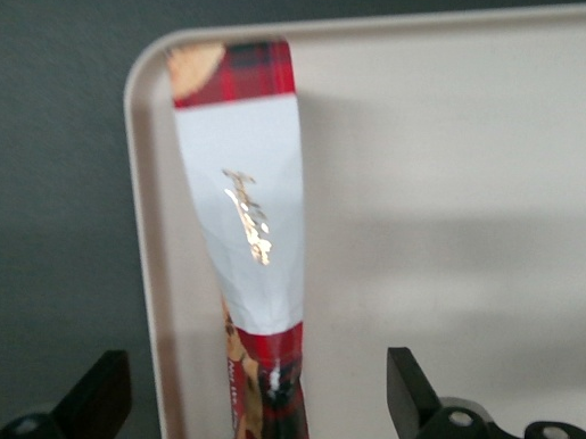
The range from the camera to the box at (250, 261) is 14.7 centimetres.
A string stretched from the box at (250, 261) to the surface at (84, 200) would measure 12.0 centimetres.
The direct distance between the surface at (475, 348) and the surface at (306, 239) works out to 10.9 centimetres.
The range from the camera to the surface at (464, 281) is 23.4 centimetres.
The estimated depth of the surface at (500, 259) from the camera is 23.4 centimetres.
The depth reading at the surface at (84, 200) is 22.1 centimetres.
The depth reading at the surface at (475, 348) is 23.9 centimetres.
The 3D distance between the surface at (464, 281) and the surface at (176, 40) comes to 18.9 centimetres.
